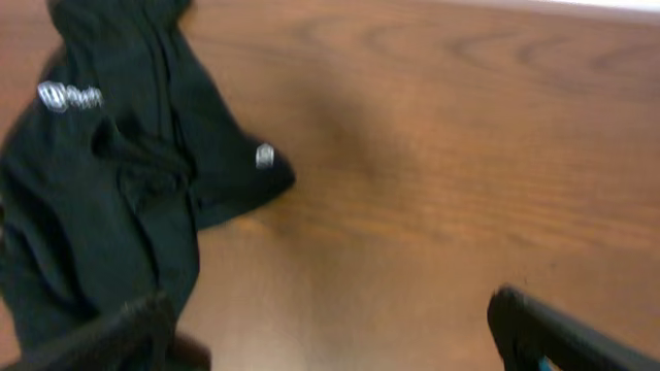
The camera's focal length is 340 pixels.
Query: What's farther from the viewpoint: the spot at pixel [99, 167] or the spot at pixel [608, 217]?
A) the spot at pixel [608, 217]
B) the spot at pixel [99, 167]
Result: A)
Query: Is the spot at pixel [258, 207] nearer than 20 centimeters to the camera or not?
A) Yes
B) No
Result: B)
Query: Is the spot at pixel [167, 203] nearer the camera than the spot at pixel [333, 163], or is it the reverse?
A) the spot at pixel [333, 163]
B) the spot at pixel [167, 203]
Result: B)
